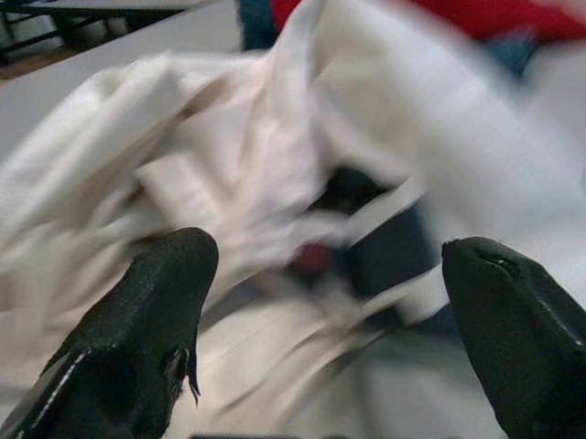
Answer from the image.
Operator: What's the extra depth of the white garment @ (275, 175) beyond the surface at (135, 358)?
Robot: ~74 mm
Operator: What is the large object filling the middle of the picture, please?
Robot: It is a crumpled piece of pale fabric.
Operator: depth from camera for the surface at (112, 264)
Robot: ~156 mm
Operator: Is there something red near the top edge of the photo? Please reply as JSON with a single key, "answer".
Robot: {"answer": "yes"}
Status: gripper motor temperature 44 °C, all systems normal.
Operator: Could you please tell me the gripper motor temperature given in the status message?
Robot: 44 °C
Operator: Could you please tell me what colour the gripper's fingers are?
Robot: The gripper's fingers are black.
